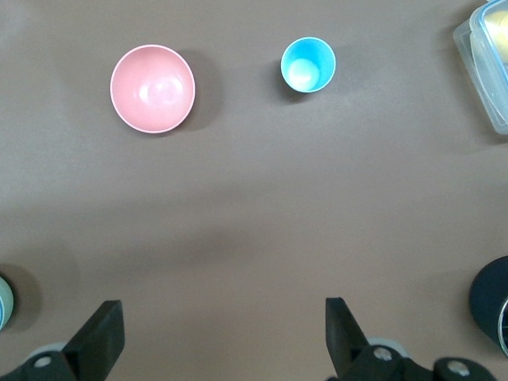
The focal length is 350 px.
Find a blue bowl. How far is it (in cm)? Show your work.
Position in the image: (309, 60)
Opposite edges: (308, 37), (308, 92)
Span in pixels = 92 - 37 = 55 px
Real span ~ 8.6 cm
Distance = focal length * real span / span in pixels = 350 * 8.6 / 55 = 54.7 cm
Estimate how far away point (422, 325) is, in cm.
59.8
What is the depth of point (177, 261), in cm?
61.5
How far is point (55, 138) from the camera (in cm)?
60.5
